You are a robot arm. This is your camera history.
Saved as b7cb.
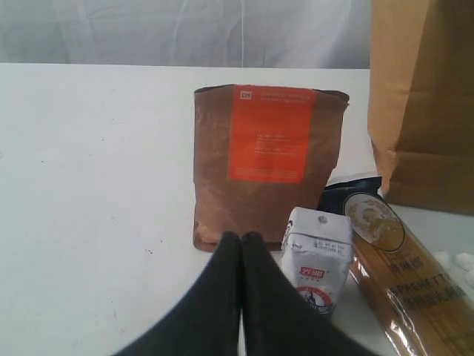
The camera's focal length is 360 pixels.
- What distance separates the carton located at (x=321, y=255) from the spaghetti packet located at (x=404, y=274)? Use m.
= 0.124
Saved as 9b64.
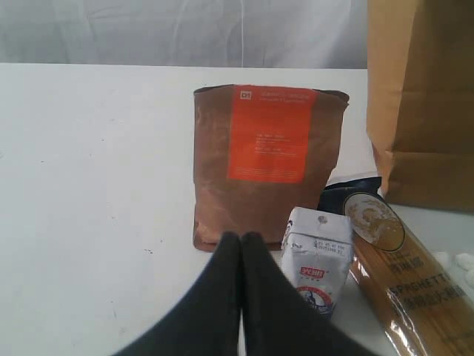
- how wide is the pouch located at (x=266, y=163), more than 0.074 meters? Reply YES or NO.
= YES
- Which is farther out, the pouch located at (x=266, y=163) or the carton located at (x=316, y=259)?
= pouch
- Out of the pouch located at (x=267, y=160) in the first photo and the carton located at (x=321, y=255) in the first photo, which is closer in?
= carton
